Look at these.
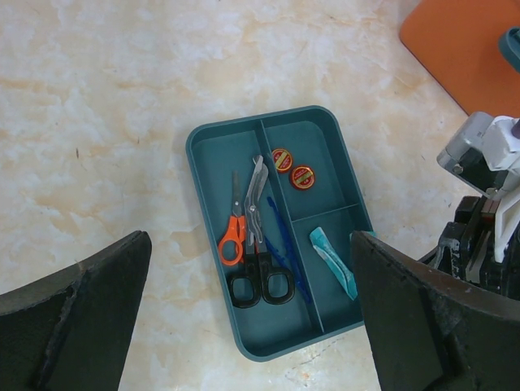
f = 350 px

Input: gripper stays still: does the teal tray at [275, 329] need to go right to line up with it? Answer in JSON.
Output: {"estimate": false}
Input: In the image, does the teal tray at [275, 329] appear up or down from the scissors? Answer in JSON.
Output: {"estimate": "down"}
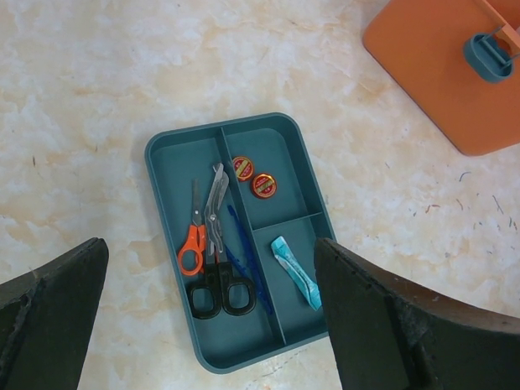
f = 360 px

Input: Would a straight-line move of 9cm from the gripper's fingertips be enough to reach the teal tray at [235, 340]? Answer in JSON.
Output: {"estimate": false}
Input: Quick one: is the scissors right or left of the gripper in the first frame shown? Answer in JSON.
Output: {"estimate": "left"}
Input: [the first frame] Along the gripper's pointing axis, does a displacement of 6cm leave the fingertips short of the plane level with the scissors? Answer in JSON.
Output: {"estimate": true}
